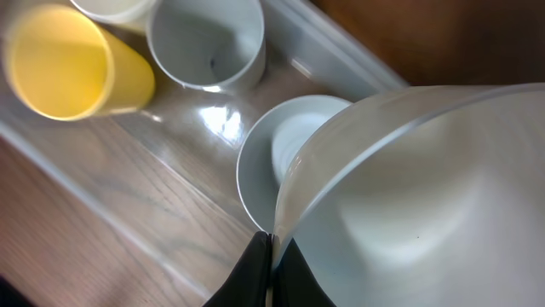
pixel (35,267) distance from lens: 30.7 cm
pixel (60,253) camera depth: 30.3 cm
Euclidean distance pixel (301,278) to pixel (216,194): 22.3 cm
